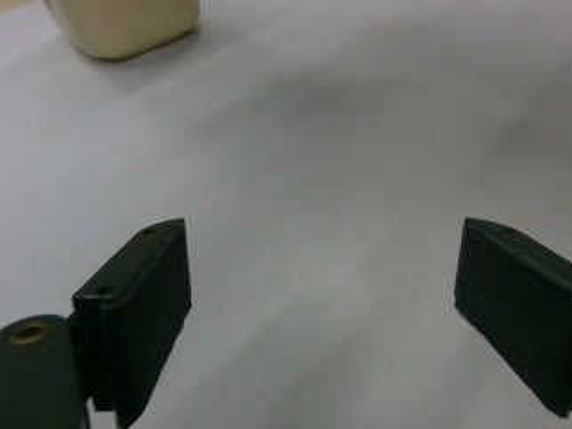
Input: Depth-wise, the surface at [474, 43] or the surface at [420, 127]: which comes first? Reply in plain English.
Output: Of the two, the surface at [474, 43] and the surface at [420, 127], the one nearest the camera is the surface at [420, 127].
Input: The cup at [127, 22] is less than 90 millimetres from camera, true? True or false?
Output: false
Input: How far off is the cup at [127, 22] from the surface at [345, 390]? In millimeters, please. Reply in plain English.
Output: The distance separating the surface at [345, 390] and the cup at [127, 22] is roughly 230 millimetres.
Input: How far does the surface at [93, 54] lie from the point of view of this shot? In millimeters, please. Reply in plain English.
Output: Along the camera's viewing axis, the surface at [93, 54] is 243 millimetres out.
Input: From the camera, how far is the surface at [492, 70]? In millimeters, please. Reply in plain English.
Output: From the lens, the surface at [492, 70] is about 231 millimetres away.
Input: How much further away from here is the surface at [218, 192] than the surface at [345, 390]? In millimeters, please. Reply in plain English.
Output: Seen from the camera, the surface at [218, 192] lies further off than the surface at [345, 390] by about 56 millimetres.
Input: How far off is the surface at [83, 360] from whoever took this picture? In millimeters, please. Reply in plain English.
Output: The surface at [83, 360] is at a depth of 64 millimetres.
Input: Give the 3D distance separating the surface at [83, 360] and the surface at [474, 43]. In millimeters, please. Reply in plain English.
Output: distance from the surface at [83, 360] to the surface at [474, 43] is roughly 280 millimetres
